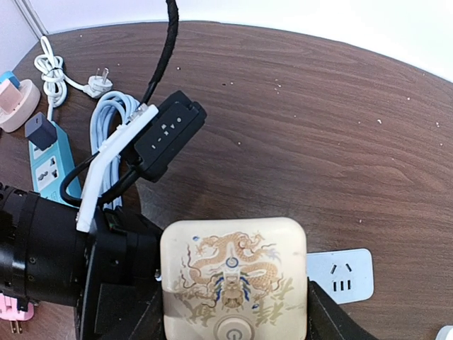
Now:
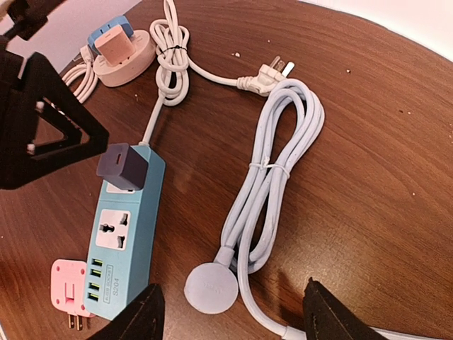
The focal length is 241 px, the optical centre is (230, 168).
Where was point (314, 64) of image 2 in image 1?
[151, 72]
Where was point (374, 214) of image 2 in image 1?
[202, 168]
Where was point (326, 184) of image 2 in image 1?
hidden
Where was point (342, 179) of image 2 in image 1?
hidden
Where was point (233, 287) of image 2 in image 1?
hidden
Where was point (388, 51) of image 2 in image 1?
[217, 41]
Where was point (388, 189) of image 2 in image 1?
[213, 146]
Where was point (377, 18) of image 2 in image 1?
[212, 16]
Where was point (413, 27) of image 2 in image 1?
[244, 13]
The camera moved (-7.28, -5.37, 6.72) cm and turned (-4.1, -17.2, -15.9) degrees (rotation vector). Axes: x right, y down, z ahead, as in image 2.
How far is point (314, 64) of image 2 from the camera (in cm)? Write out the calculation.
In image 1: (151, 72)
Lens distortion: too large to triangulate
Depth by eye ~ 25.3 cm
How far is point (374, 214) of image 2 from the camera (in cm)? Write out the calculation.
In image 1: (202, 168)
Lens distortion: too large to triangulate
Depth by eye ~ 17.4 cm
